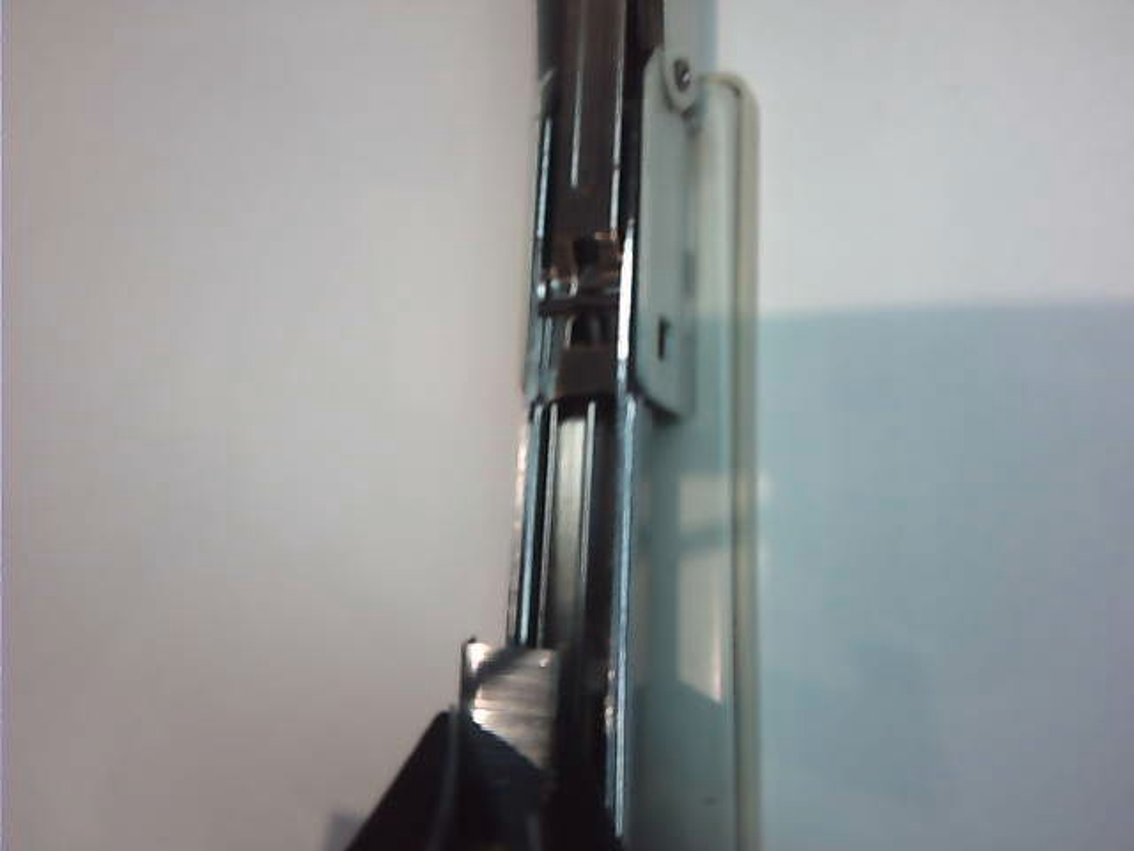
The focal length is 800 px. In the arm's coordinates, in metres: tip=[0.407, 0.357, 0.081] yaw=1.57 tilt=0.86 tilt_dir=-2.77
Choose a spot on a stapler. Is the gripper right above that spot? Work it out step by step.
Stapler: at (683, 532)
Where the gripper would land: (501, 736)
Error right in the picture ≈ 0.012 m
Error up in the picture ≈ 0.027 m
Picture right, in the arm's axes = (cos(yaw), sin(yaw)) = (cos(1.57), sin(1.57)) = (0.001, 1.000)
Picture up, in the arm's axes = (-sin(yaw), cos(yaw)) = (-1.000, 0.001)
Move = error right × picture right + error up × picture up = 0.012 × (0.001, 1.000) + 0.027 × (-1.000, 0.001) = (-0.027, 0.012) m
Goal = tip + move = (0.407, 0.357) + (-0.027, 0.012) = (0.380, 0.369) m
Length of the move = √((-0.027)² + 0.012²) = 0.030 m
Lined up (within 0.02 m)? 0.030 ≥ 0.02, so no
